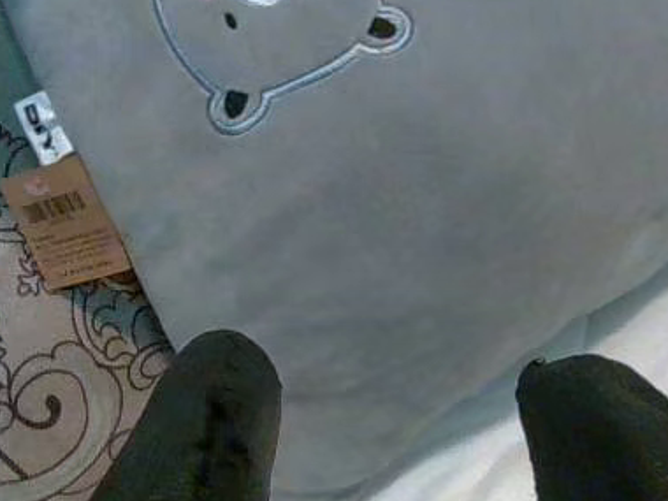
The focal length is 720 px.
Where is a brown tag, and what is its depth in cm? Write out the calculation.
Position in the image: (69, 222)
Edges: (39, 167), (92, 282)
Size in pixels = sqrt((92 - 39)^2 + (282 - 167)^2) = 127 px
Physical size: about 5.1 cm
Distance = focal length * physical size / size in pixels = 720 * 5.1 / 127 = 28.9 cm
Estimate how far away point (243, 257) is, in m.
0.26
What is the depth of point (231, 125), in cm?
24.6
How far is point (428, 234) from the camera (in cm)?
26.3
